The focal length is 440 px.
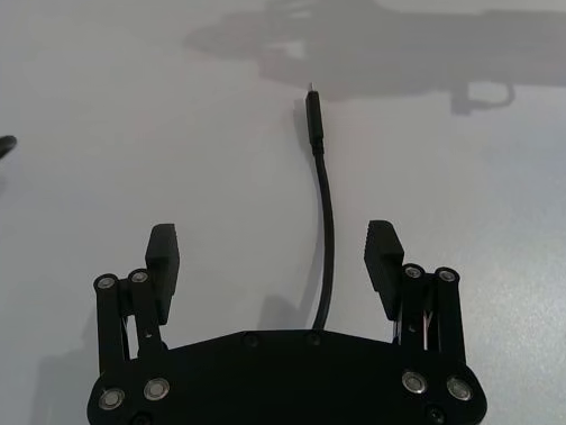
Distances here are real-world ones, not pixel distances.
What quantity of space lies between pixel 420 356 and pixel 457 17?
0.275 meters

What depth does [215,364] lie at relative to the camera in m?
0.104

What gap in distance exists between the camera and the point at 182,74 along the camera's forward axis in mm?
280

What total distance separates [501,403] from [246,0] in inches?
11.35

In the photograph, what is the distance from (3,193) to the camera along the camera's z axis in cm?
25.1

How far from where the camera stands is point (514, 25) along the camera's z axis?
0.304m

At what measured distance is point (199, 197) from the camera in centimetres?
24.5

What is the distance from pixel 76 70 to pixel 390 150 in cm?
20.8

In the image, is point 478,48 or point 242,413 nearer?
point 242,413

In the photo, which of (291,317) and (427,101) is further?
(427,101)

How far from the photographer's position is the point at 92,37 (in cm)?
29.4

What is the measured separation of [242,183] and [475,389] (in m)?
0.170

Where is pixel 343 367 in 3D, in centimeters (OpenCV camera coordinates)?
(1.4, 3.6, 10.5)

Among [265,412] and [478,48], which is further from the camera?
[478,48]

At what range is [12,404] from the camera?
20.7cm

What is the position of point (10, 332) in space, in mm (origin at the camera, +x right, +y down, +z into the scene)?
(-140, 62, 220)

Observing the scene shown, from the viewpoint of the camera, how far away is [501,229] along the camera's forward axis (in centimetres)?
24.0
